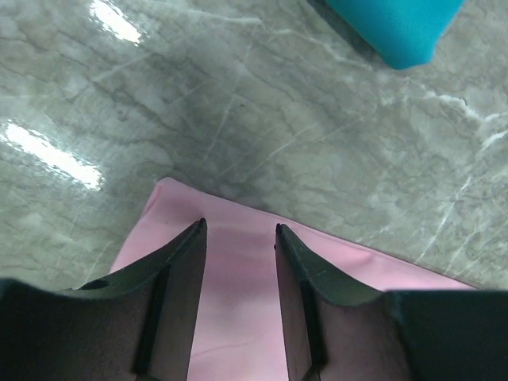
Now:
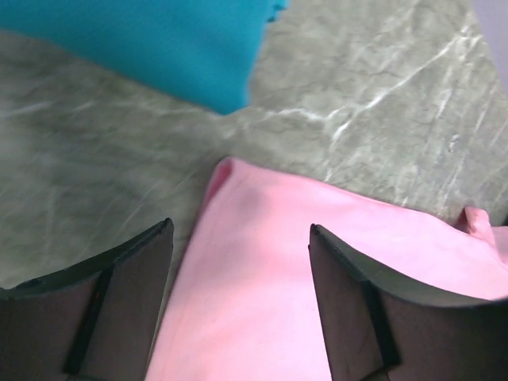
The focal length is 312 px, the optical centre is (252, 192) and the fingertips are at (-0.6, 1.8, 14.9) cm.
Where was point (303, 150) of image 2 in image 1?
[450, 145]
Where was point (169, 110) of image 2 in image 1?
[345, 58]
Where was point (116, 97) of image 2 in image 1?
[310, 31]
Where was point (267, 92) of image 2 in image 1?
[435, 71]
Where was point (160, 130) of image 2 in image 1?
[333, 75]
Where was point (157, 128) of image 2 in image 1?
[331, 72]
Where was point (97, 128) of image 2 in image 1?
[285, 54]
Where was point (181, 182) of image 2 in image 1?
[332, 132]
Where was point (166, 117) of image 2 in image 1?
[341, 64]
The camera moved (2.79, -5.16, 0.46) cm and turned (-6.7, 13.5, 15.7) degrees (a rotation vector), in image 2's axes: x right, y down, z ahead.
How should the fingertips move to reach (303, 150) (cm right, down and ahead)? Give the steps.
Match in image 1: (450, 145)
Lens distortion: small
Without the rotation = (450, 145) rotated by (6.7, -13.5, -15.7) degrees = (341, 75)
Disparity in y = 75 - 150 = -75 px
Pixels from centre = 75 - 192 = -117 px
Depth = (focal length × move down - pixels from centre × move ahead) / disparity = (312 × (-5.16) - (-117) × 0.46) / (-75) = (-1609.92 - (-53.82)) / (-75) = -1556.1 / (-75) = 20.7 cm
Right of the camera = (x - centre x) × depth / focal length = (303 - 252) × 20.7 / 312 = 3.4 cm
Down from the camera = (y - centre y) × depth / focal length = (150 - 192) × 20.7 / 312 = -2.8 cm
Offset = (right, down, depth) - fingertips = (3.4, -2.8, 20.7) - (-0.6, 1.8, 14.9) = (4.0, -4.6, 5.8) cm
Between the fingers? no
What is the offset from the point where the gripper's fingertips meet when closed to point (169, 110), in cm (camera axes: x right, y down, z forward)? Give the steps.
Match in image 1: (345, 58)
Lens distortion: small
Without the rotation = (345, 58) rotated by (6.7, -13.5, -15.7) degrees = (227, 6)
Disparity in y = 6 - 110 = -104 px
Pixels from centre = 6 - 192 = -186 px
Depth = (focal length × move down - pixels from centre × move ahead) / disparity = (312 × (-5.16) - (-186) × 0.46) / (-104) = (-1609.92 - (-85.56)) / (-104) = -1524.36 / (-104) = 14.7 cm
Right of the camera = (x - centre x) × depth / focal length = (169 - 252) × 14.7 / 312 = -3.9 cm
Down from the camera = (y - centre y) × depth / focal length = (110 - 192) × 14.7 / 312 = -3.9 cm
Offset = (right, down, depth) - fingertips = (-3.9, -3.9, 14.7) - (-0.6, 1.8, 14.9) = (-3.3, -5.7, -0.2) cm
Between the fingers? no
